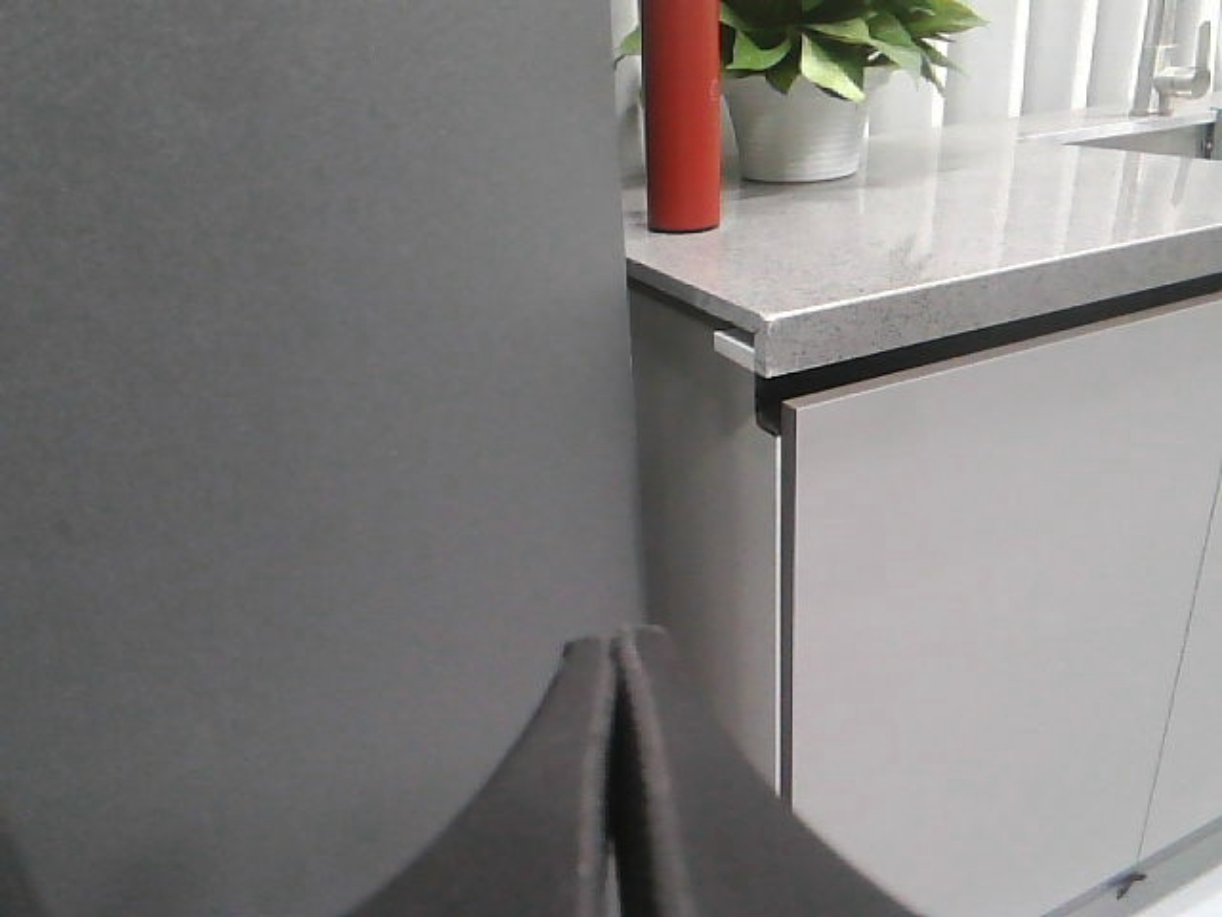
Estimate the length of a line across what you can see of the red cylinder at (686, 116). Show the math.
Real size ≈ 6.8 cm
Opposite edges: (646, 116), (720, 116)
Apparent size = 720 - 646 = 74 px
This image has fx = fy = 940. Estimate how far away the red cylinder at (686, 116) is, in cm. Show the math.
Distance = focal length · real size / apparent size = 940 · 6.8 / 74 = 86.4 cm
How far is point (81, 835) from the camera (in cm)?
53.3
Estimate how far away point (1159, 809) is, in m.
1.252
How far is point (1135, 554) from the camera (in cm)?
100.2
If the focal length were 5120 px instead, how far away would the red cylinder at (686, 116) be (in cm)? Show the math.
Distance = focal length · real size / apparent size = 5120 · 6.8 / 74 = 470.5 cm
